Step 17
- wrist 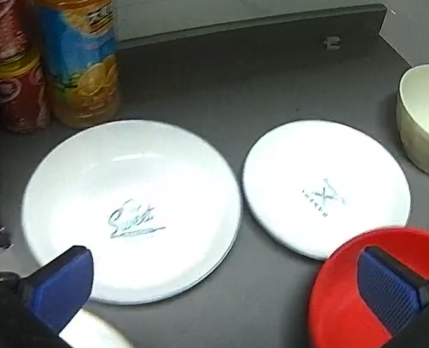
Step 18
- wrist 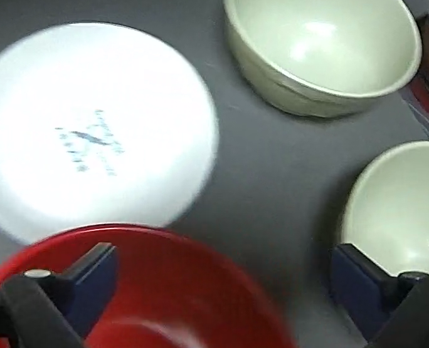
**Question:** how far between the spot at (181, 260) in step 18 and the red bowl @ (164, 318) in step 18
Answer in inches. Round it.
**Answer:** 2

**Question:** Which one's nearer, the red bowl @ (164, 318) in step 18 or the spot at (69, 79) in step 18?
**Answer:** red bowl @ (164, 318) in step 18

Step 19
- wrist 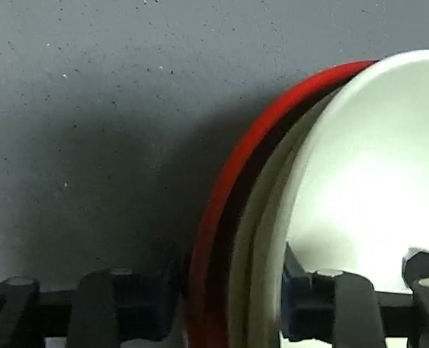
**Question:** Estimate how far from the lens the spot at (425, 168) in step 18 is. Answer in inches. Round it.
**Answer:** 11

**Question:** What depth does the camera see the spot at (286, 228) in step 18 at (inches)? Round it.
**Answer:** 13

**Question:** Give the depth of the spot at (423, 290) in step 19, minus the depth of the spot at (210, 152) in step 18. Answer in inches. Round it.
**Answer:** -8

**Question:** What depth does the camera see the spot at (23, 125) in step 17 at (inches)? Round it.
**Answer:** 19

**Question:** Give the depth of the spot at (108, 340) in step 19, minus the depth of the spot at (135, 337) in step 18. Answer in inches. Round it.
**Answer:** -7

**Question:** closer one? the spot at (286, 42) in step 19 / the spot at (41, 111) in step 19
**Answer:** spot at (41, 111) in step 19

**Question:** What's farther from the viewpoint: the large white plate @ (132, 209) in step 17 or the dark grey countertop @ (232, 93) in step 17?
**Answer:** dark grey countertop

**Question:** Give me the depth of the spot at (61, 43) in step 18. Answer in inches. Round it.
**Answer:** 13

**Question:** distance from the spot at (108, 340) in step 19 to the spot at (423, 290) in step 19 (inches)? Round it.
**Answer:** 3

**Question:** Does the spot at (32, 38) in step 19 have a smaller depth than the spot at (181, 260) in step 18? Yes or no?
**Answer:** yes

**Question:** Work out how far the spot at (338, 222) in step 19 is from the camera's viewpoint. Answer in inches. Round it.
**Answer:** 8

